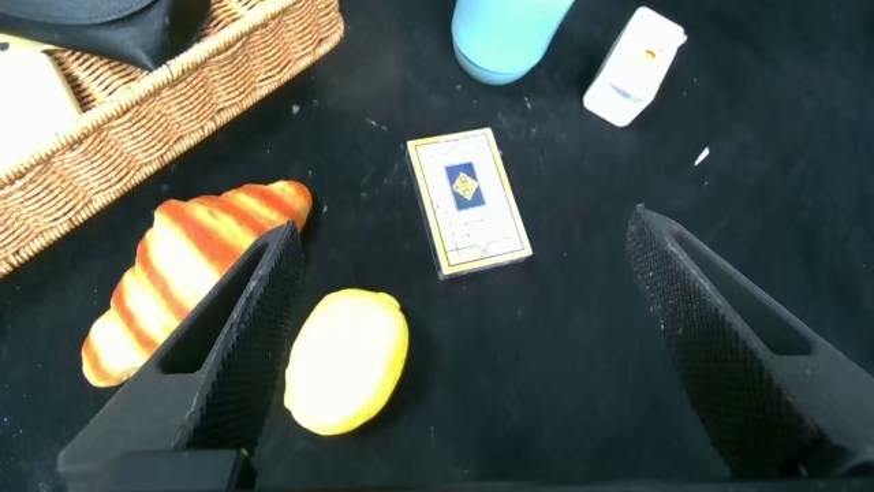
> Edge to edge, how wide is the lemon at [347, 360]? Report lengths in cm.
5.6
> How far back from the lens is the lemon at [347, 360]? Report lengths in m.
0.220
